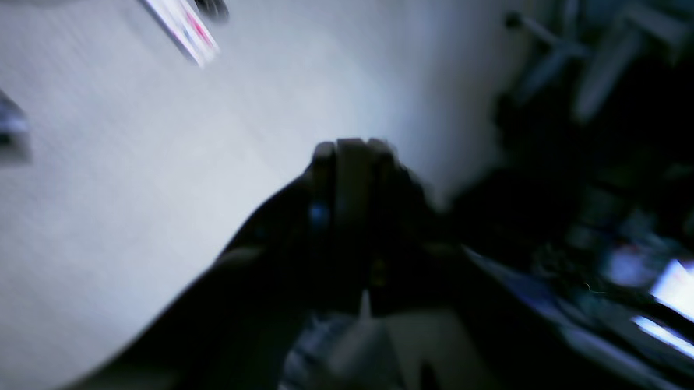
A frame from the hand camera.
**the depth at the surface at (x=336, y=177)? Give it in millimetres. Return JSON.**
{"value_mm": 99}

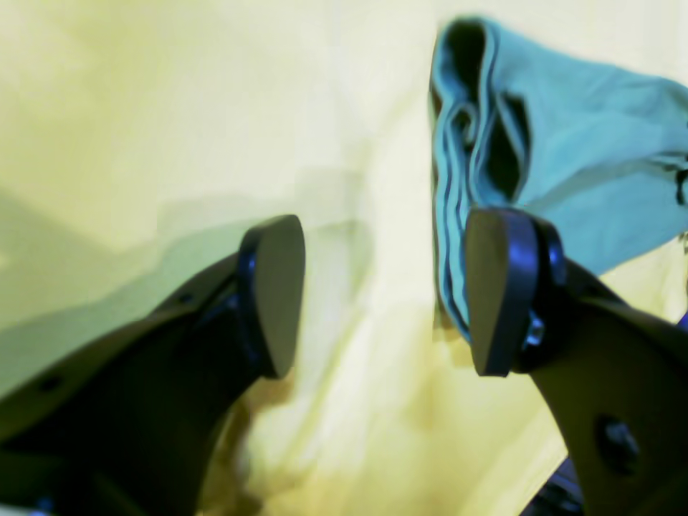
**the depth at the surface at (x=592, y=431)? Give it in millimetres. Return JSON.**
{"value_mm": 69}

